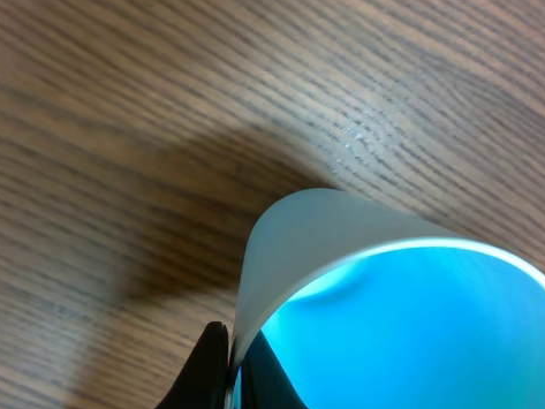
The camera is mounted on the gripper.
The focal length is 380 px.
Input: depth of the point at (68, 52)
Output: Estimated at 129 millimeters.
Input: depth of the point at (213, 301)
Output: Estimated at 164 millimeters.
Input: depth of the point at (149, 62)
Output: Estimated at 134 millimeters.
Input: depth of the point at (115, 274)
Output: Estimated at 153 millimeters.
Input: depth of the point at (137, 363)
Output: Estimated at 166 millimeters.
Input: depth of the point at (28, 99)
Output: Estimated at 130 millimeters.
